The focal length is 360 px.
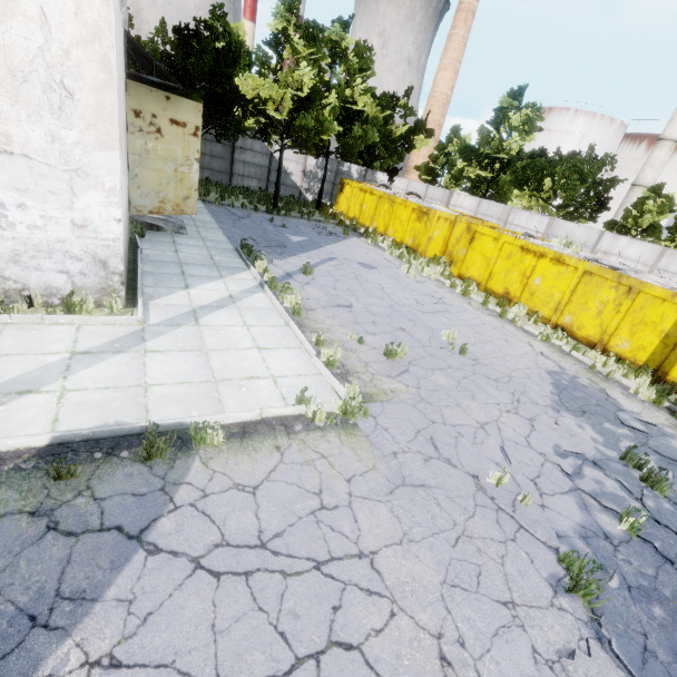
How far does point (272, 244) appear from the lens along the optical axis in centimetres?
1494

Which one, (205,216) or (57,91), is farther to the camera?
(205,216)

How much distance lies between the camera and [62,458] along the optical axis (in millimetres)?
4042

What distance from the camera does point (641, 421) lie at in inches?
325

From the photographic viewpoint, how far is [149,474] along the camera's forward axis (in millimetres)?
4100

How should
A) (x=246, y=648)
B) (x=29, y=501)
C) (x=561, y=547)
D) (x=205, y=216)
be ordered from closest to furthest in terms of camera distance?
(x=246, y=648) < (x=29, y=501) < (x=561, y=547) < (x=205, y=216)

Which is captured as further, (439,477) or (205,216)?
(205,216)

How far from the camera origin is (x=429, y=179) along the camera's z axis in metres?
34.7

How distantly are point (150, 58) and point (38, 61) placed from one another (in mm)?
6687

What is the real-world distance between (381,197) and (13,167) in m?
20.0

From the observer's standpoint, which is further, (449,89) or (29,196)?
(449,89)

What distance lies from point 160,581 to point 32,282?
6006mm

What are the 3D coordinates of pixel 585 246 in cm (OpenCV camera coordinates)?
(1329, -493, 1910)

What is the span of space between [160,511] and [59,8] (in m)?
6.85

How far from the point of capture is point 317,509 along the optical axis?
4.19m

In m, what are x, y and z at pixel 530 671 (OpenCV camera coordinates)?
(1.76, 3.05, 3.18)

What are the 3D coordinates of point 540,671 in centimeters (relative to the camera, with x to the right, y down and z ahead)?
(186, 307, 320)

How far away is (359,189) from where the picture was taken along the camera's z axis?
25.3 meters

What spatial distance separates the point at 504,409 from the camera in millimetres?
7300

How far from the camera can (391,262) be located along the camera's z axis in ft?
56.0

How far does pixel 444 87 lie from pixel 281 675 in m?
83.3

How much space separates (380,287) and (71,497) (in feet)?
35.6

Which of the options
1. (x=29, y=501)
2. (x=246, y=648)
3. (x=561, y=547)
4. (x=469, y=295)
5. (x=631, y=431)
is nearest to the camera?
(x=246, y=648)
